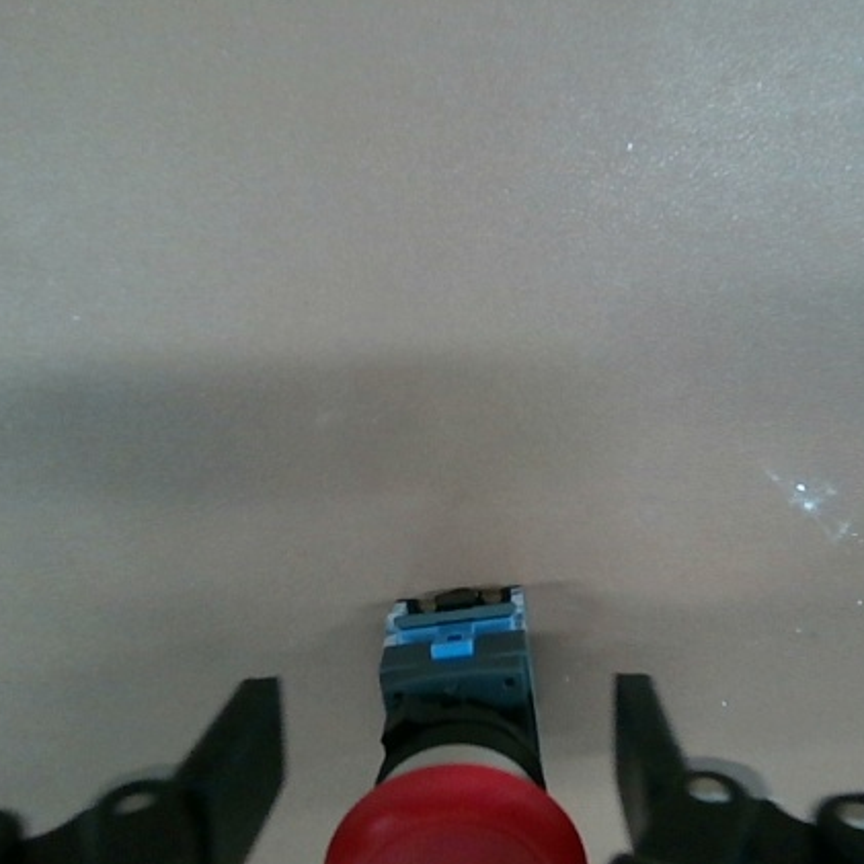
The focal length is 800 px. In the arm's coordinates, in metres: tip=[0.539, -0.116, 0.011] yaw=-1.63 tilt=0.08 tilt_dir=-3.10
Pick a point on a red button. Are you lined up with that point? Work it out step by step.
Red button: pixel (452, 844)
Spot straight below the gripper: (454, 660)
Offset right in the image ≈ 0.003 m
Offset up in the image ≈ 0.012 m, ignoring height (the point only appears below the landing spot because of the viewpoint)
Image right, in the arm's axes = (cos(yaw), sin(yaw)) = (cos(-1.63), sin(-1.63)) = (-0.059, -0.998)
Image up, in the arm's axes = (-sin(yaw), cos(yaw)) = (0.998, -0.059)
Move = offset right * image right + offset up * image up = 0.003 * (-0.059, -0.998) + 0.012 * (0.998, -0.059) = (0.012, -0.004) m
New position = tip + move = (0.539, -0.116) + (0.012, -0.004) = (0.551, -0.120) m
Distance to move = sqrt(0.012^2 + (-0.004)^2) = 0.013 m
Lined up (within 0.02 m)? 0.013 < 0.02, so yes
